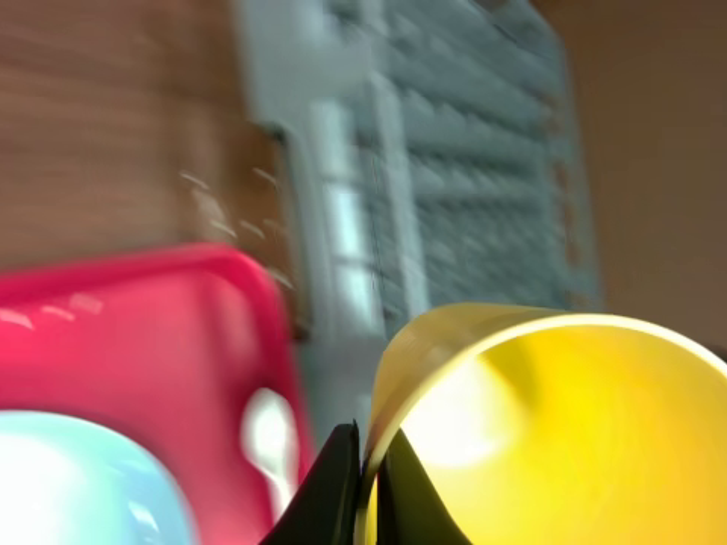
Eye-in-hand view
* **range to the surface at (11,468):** 20.0 centimetres
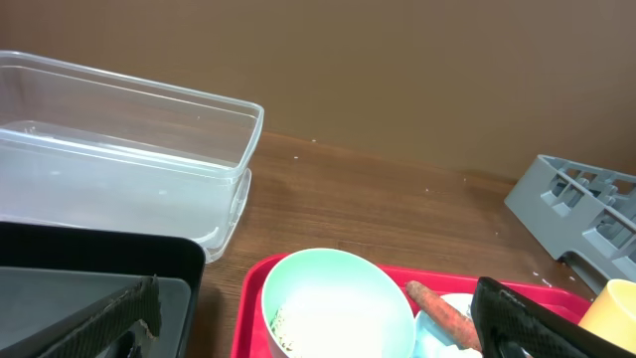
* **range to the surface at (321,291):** 29.8 centimetres
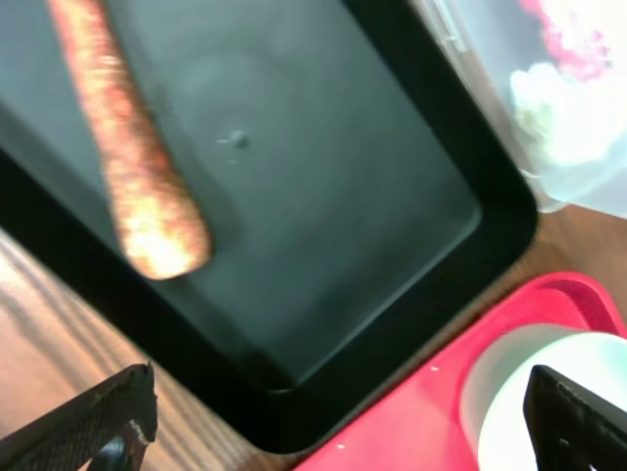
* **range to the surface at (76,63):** 18.2 centimetres
